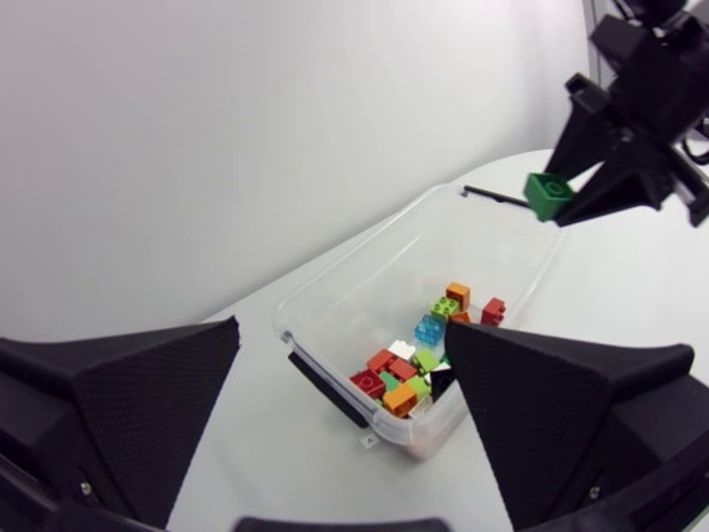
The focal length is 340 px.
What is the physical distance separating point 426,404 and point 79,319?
0.60 m

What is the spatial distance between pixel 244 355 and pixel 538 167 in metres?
0.79

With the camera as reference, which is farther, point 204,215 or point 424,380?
point 204,215

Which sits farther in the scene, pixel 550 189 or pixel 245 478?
pixel 245 478

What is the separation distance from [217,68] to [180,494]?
621 millimetres

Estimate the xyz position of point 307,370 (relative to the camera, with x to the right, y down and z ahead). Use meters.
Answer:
(-0.038, 0.088, 0.270)

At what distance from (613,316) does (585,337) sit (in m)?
0.07

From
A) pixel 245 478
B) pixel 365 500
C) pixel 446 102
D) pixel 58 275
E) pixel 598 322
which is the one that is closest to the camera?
pixel 365 500

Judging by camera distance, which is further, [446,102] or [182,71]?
[446,102]

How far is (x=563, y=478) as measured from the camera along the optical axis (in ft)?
0.16

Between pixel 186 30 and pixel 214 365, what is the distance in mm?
511

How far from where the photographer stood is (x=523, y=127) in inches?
34.62

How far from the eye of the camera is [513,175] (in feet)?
2.41

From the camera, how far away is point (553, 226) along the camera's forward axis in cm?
32.5

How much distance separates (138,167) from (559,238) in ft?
1.87

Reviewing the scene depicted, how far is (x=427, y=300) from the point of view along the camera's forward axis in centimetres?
46.1

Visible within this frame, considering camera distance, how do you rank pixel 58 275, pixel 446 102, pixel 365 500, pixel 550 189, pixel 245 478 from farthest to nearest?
pixel 446 102 > pixel 58 275 > pixel 245 478 > pixel 365 500 > pixel 550 189

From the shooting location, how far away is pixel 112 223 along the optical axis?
44.0 cm

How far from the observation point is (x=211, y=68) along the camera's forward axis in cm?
41.7

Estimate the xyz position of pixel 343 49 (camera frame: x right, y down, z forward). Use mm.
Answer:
(-17, -386, 510)

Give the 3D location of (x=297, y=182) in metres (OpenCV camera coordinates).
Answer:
(-0.104, -0.152, 0.591)

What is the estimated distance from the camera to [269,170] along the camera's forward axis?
0.55m

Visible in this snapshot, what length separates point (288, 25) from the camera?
17.35 inches
